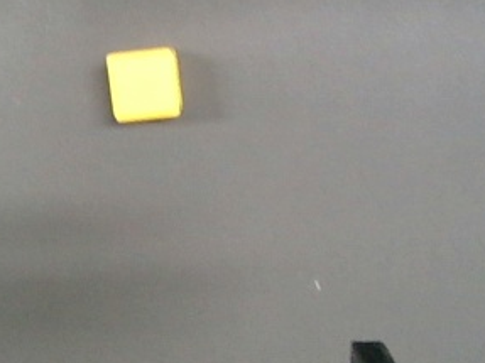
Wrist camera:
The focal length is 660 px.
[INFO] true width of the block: 2 inches.
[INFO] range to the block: 20 inches.
